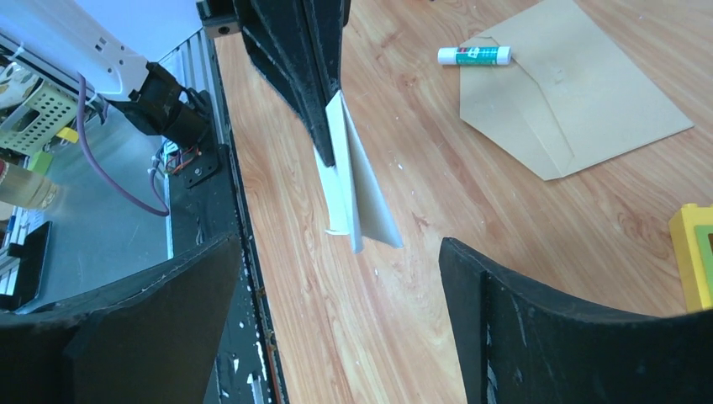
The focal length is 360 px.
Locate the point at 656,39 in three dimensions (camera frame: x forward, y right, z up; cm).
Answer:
(35.3, 30.0, 15.9)

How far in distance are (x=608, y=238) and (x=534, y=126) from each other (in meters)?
0.130

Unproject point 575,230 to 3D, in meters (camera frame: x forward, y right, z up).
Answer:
(0.318, 0.198, -0.027)

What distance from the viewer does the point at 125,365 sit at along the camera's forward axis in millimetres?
76

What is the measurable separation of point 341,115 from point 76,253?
0.705 metres

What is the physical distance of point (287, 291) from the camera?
422 millimetres

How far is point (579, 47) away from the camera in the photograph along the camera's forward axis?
0.383 meters

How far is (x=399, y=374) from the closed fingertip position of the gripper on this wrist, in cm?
23.9

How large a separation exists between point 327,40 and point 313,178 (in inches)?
12.79

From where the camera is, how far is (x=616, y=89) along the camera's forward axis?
34.9 cm

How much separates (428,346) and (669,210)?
9.14 inches

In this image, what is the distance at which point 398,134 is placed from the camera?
44.2 cm

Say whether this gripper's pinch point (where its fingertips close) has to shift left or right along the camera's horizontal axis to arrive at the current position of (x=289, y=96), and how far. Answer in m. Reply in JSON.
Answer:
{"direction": "left", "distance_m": 0.027}

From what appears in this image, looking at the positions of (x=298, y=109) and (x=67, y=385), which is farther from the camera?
(x=298, y=109)

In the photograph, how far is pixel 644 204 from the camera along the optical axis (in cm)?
30.3

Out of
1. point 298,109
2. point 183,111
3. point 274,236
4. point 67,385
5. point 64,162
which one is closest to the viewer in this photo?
point 67,385

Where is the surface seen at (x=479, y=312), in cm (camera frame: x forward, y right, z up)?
(10.0, 3.5, -3.1)

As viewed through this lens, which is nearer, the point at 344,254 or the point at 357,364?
the point at 357,364

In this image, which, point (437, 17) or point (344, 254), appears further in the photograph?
point (437, 17)

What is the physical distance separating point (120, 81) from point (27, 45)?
446 mm

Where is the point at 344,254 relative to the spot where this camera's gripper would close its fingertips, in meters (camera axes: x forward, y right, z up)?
(0.260, -0.004, -0.044)

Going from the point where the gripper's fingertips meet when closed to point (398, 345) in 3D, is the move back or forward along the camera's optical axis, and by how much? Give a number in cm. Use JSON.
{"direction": "forward", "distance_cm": 19.5}

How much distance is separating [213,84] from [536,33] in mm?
535

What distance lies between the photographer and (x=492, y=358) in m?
0.092

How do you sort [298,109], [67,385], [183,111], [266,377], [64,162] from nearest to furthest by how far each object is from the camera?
[67,385], [298,109], [266,377], [183,111], [64,162]

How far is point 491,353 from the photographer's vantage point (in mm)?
93

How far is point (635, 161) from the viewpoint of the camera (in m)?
0.319
